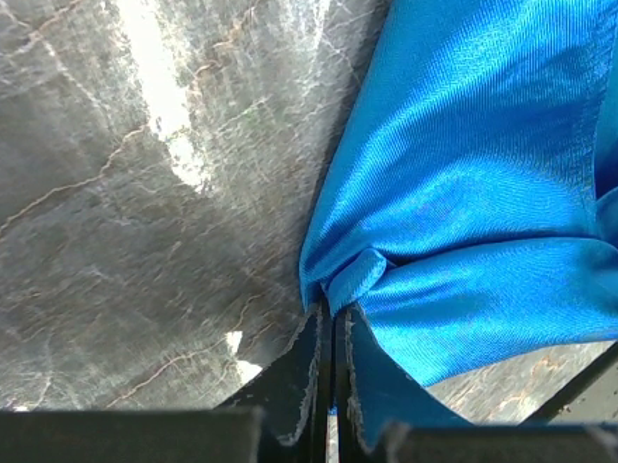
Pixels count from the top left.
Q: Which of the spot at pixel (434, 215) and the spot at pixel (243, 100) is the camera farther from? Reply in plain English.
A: The farther one is the spot at pixel (434, 215).
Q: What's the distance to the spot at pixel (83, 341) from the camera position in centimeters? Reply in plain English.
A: I'd estimate 11.7 cm.
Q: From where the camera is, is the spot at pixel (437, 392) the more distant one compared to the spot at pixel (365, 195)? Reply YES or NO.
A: YES
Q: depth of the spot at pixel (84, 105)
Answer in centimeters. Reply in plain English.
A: It's about 9.8 cm away.
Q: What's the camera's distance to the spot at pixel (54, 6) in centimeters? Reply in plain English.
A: Estimated at 9.0 cm.
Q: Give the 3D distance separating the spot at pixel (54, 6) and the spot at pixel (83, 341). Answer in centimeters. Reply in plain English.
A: That's roughly 6.5 cm.
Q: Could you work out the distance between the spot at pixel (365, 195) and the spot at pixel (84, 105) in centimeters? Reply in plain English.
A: About 6.8 cm apart.
